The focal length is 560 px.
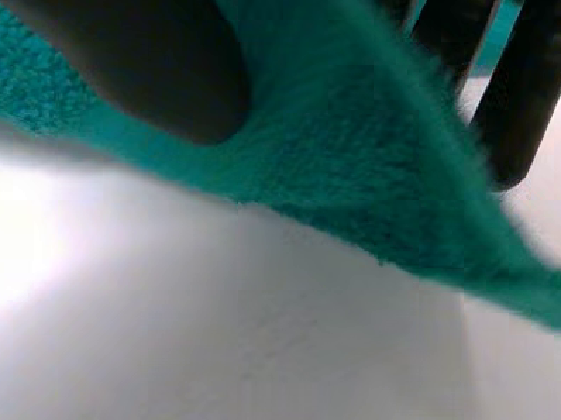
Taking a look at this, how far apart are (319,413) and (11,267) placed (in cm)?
7.4

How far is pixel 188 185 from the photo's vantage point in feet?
0.462

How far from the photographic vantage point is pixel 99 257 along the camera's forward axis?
5.10 inches

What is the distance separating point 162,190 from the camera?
0.142 m

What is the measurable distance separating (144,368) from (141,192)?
4.3cm

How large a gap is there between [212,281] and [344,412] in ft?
0.137

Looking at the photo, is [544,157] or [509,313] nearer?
[509,313]

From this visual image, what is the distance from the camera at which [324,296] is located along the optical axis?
5.41 inches

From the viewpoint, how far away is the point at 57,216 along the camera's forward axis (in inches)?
5.22

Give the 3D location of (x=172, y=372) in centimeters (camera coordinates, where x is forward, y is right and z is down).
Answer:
(12.1, -2.2, 3.4)

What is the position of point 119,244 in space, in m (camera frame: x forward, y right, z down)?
(0.132, -0.037, 0.008)

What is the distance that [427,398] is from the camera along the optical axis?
0.431 feet

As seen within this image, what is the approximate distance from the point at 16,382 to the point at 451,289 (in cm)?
10.4

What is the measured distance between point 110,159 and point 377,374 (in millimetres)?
84

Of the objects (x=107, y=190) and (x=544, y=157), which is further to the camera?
(x=544, y=157)

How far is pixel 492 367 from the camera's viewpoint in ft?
0.459

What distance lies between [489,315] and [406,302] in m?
0.025

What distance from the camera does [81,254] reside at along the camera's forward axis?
129mm

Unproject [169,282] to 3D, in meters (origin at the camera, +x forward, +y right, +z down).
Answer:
(0.130, -0.025, 0.016)

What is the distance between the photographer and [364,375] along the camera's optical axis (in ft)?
0.427
